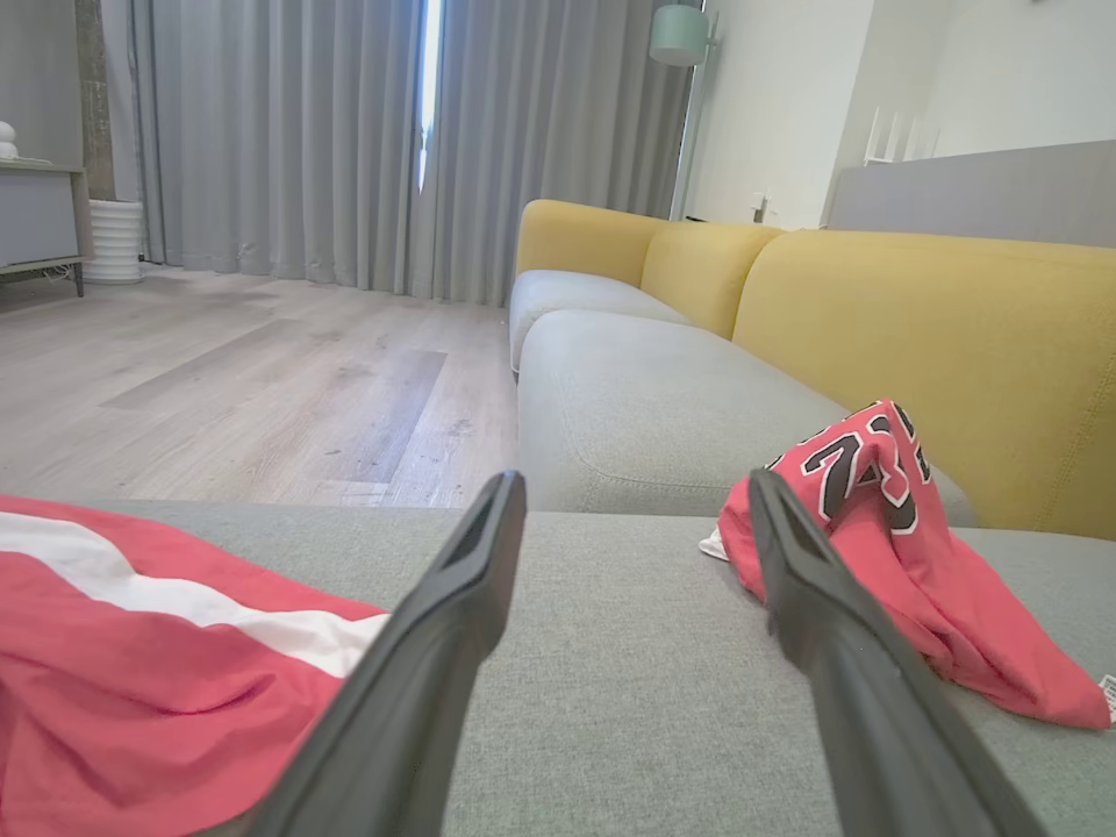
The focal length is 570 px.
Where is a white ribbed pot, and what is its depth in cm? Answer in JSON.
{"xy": [113, 269], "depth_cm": 238.4}
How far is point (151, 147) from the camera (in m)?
2.834
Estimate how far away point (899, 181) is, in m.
1.508
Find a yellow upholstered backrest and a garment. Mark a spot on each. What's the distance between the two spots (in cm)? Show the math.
Yellow upholstered backrest: pixel (1068, 358), depth ≈ 69.1 cm
Garment: pixel (857, 472), depth ≈ 31.0 cm
Gap in the image plane ≈ 43.6 cm
Depth gap = 69.1 - 31.0 = 38.1 cm
Straight-line distance = √(gap in the image plane² + depth gap²) = √(43.6² + 38.1²) = 57.9 cm
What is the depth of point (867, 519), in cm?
31.0
